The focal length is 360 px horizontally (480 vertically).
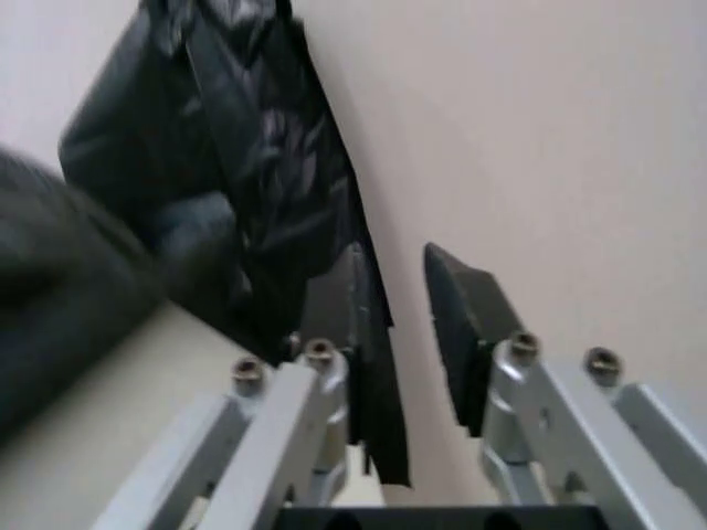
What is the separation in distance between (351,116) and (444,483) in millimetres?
297

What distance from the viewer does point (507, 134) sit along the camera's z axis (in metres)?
0.312

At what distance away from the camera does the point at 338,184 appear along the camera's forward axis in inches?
12.92

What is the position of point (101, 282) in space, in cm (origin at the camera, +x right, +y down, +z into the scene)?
(-9.2, 0.4, 13.1)

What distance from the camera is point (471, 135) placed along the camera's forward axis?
12.74 inches

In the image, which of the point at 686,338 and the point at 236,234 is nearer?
the point at 686,338

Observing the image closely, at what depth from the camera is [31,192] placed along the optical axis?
130 millimetres

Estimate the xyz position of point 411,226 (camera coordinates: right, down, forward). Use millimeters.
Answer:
(60, -31, 355)

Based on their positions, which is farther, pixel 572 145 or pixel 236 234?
pixel 236 234

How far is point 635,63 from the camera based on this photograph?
0.893ft

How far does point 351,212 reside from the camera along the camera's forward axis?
32.4cm

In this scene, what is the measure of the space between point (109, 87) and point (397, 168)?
324 millimetres

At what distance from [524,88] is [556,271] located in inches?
4.73

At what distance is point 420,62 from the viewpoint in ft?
1.095

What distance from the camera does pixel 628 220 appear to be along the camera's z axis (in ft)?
0.933

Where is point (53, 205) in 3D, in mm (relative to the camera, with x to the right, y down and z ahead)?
(-111, -18, 132)

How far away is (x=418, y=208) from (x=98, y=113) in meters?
0.356

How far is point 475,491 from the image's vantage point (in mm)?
356

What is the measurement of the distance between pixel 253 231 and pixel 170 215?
0.102m

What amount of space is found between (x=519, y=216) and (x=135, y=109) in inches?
16.05
